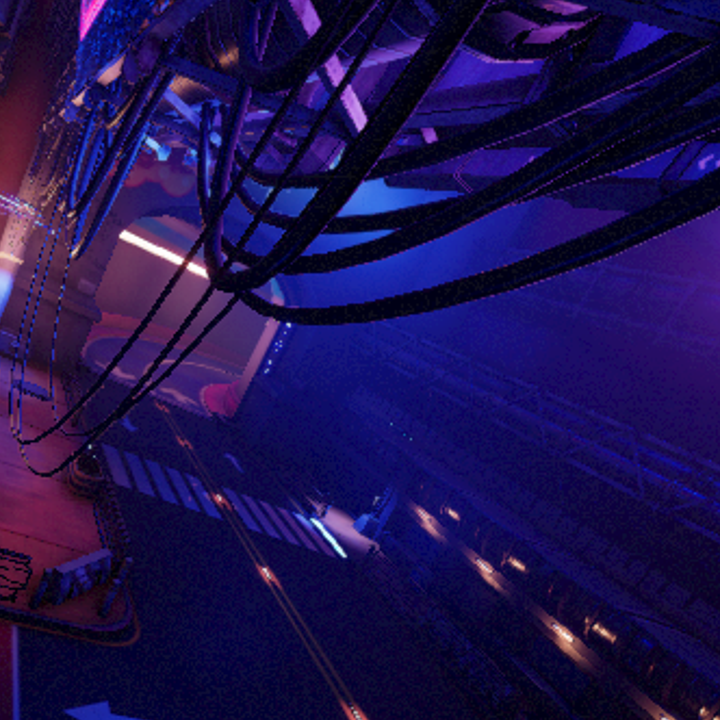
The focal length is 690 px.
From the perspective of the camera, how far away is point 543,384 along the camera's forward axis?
40.0m

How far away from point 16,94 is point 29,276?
29.4ft

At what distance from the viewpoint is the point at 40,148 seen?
1218 inches

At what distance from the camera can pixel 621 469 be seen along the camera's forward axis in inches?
1047

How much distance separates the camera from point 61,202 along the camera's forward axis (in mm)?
21480

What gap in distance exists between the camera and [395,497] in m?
37.5

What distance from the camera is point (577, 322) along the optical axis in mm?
40891

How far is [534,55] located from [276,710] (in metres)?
16.1

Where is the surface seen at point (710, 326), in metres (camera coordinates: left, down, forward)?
(-13.66, -0.90, 31.72)

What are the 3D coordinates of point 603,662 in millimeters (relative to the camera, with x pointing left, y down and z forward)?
(-8484, 10789, 24847)

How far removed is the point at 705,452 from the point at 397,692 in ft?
79.1

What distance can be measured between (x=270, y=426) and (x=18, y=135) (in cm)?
2144

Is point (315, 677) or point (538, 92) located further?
point (315, 677)

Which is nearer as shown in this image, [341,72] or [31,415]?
[341,72]

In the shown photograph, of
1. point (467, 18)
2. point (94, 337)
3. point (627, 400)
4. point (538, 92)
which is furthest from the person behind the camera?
point (94, 337)

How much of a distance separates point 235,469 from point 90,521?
1676cm

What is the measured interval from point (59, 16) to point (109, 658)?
83.0ft

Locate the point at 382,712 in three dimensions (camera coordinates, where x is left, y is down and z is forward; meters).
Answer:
(-0.71, 10.42, 19.44)

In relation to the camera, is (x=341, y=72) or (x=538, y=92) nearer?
(x=538, y=92)

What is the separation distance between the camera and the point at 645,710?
23.2m

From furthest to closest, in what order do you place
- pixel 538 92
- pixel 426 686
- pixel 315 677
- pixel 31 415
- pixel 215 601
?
pixel 31 415 → pixel 426 686 → pixel 215 601 → pixel 315 677 → pixel 538 92

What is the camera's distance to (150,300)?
69.8 metres

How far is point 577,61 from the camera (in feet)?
16.4
